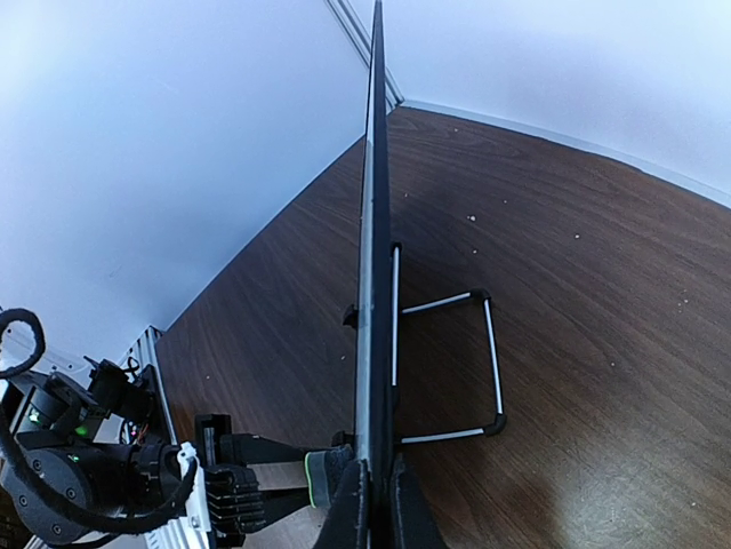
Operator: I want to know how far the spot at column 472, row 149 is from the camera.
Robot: 0.564 metres
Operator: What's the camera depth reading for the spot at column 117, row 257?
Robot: 0.630 metres
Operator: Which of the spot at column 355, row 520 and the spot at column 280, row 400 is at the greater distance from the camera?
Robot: the spot at column 280, row 400
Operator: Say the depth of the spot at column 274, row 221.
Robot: 0.713 metres
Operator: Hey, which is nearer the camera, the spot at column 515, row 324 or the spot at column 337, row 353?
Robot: the spot at column 515, row 324
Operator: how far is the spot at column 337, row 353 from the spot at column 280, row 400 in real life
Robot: 0.096 metres
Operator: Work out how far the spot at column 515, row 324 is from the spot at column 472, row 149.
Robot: 0.309 metres
